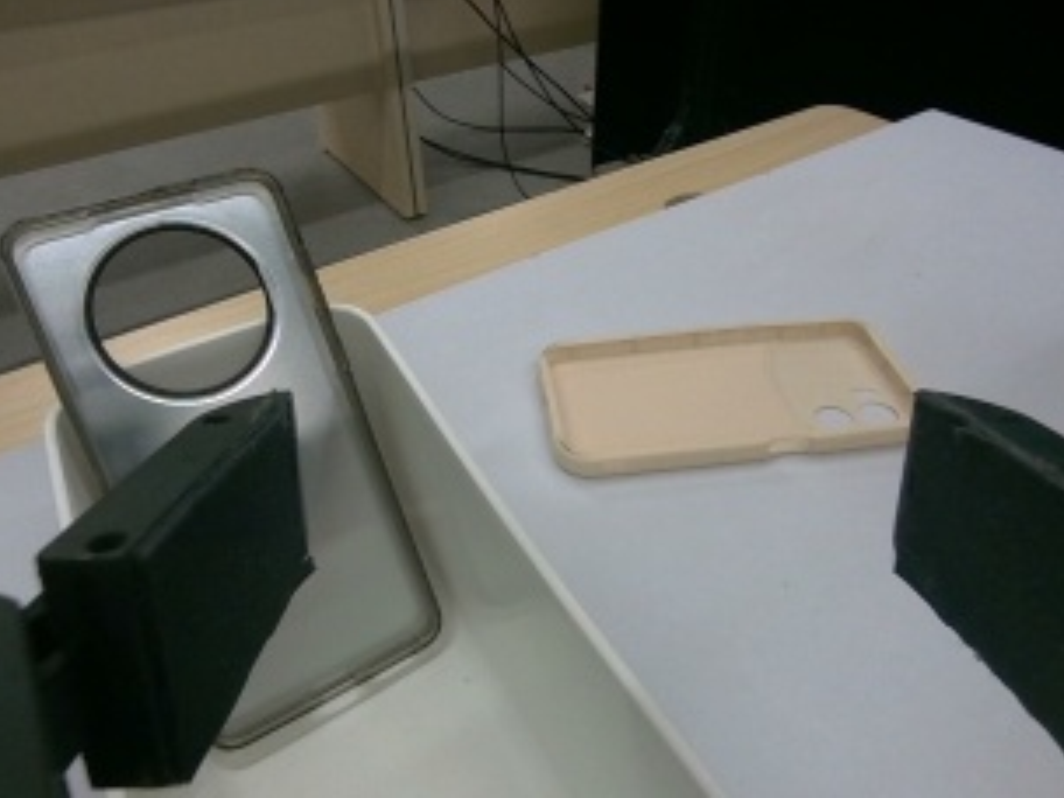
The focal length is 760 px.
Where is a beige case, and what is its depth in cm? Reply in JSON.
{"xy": [708, 397], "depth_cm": 35.7}
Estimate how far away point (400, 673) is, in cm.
25.1
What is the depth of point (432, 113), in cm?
235.1
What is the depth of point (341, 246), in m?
1.798
